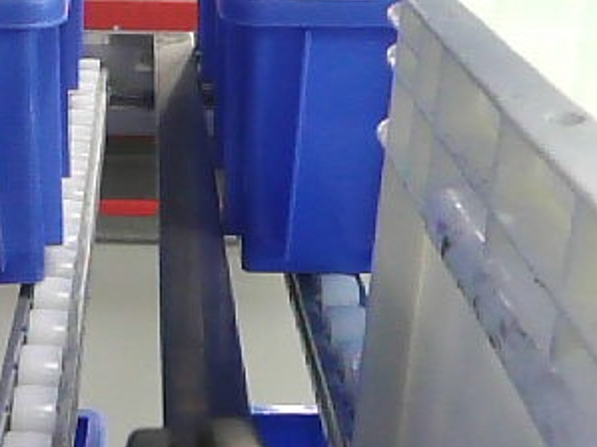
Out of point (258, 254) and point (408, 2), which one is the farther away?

Point (258, 254)

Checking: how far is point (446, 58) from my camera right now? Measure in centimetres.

24.4 cm

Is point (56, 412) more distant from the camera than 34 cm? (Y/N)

Y

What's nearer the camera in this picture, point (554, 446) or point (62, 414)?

Point (554, 446)

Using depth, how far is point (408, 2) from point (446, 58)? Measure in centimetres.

3.7 cm

